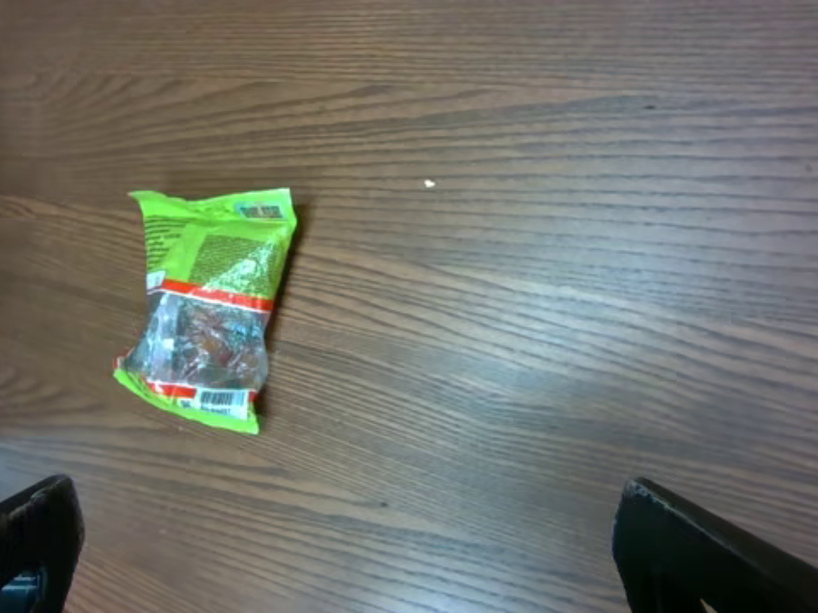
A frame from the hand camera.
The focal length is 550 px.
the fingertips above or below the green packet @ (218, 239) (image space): below
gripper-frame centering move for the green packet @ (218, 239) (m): left by 0.093, then down by 0.052
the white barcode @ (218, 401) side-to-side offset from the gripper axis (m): left by 0.092
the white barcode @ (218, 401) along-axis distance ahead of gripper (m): 0.262
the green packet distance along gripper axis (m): 0.311
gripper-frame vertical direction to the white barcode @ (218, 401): down
